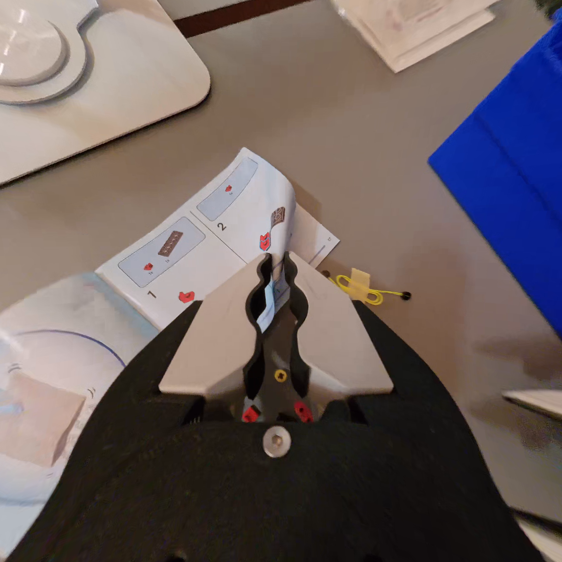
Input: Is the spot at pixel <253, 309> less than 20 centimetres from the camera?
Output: Yes.
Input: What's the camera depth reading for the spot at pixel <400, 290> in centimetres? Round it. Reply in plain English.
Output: That's 19 centimetres.
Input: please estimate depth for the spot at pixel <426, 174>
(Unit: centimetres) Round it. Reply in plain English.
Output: 22 centimetres from the camera.
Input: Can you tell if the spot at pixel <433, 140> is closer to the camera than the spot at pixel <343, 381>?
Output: No.
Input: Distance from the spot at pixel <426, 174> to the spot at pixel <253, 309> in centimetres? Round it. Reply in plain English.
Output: Around 22 centimetres.
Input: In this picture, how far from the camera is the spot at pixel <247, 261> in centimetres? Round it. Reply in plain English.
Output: That's 17 centimetres.
